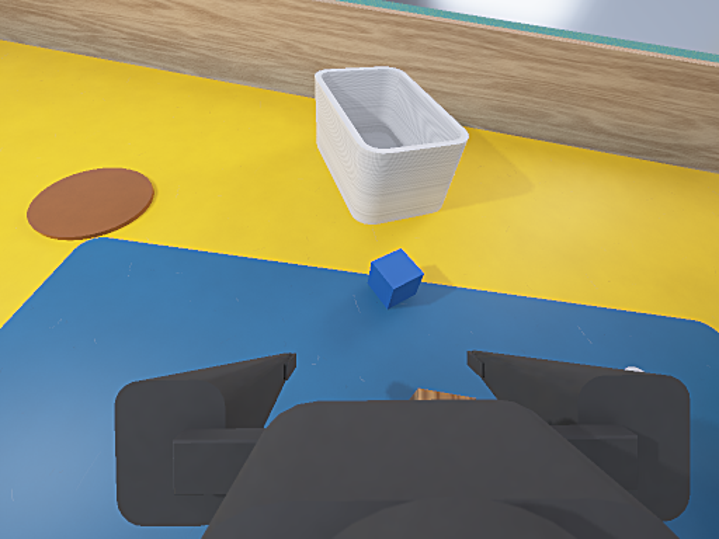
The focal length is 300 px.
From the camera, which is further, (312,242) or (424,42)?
(424,42)

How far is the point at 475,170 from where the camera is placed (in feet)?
1.237

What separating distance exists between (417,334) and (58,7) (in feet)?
2.530

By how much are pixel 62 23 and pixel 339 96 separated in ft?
1.810

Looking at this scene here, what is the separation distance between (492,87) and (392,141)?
0.195 m

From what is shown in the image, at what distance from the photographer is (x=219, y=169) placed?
13.28 inches

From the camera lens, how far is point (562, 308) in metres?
0.258

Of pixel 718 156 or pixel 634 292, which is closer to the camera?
pixel 634 292

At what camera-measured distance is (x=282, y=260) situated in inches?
10.48

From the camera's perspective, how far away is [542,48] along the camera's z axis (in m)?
0.405

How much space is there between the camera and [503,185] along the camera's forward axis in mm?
362

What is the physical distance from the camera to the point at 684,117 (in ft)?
1.410

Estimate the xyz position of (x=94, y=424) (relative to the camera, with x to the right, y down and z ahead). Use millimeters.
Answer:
(-157, 92, 179)

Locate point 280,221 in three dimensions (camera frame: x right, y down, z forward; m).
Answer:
(-0.078, -0.047, 0.296)

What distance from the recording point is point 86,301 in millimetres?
226

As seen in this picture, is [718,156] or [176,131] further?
[718,156]

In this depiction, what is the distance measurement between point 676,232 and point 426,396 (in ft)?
1.222

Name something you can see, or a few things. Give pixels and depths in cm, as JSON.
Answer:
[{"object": "coaster", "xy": [90, 204], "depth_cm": 28.3}, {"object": "bin", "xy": [385, 124], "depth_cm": 40.0}, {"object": "cube", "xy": [395, 278], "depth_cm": 22.6}]
